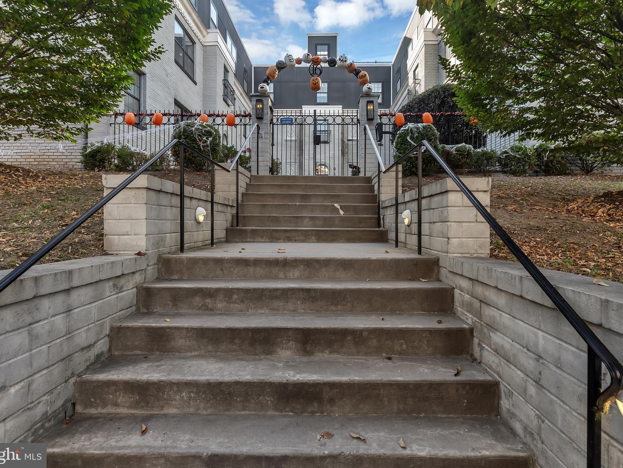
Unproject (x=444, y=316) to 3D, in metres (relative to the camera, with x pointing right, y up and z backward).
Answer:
(1.00, -0.62, -2.37)

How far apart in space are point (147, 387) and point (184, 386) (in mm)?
212

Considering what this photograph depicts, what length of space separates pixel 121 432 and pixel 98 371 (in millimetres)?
453

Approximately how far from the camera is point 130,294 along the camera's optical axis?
2453mm

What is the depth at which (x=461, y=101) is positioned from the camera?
5650 millimetres

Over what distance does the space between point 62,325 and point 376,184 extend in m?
4.74

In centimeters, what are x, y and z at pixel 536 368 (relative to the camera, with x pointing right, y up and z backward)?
(112, -66, -155)

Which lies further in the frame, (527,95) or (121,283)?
(527,95)

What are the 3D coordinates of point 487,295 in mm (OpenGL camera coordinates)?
(1138, -396, -2028)

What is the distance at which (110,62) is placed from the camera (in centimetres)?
565

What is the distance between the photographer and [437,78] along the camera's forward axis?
51.6 ft

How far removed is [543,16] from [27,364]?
6.21m

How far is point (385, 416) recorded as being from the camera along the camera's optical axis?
181 centimetres

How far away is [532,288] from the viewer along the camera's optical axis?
1.58 metres

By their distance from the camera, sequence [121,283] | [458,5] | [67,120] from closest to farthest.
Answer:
[121,283]
[458,5]
[67,120]

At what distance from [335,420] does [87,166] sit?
27.1 ft

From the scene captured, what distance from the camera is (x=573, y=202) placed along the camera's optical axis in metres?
4.90

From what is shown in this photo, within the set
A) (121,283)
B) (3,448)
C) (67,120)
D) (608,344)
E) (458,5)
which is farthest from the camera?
(67,120)

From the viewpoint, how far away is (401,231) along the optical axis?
12.8 ft

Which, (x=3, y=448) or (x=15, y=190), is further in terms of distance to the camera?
(x=15, y=190)

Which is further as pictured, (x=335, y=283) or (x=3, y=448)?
(x=335, y=283)

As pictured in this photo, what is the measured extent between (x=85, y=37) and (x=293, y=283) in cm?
543

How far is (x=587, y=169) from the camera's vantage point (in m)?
8.46
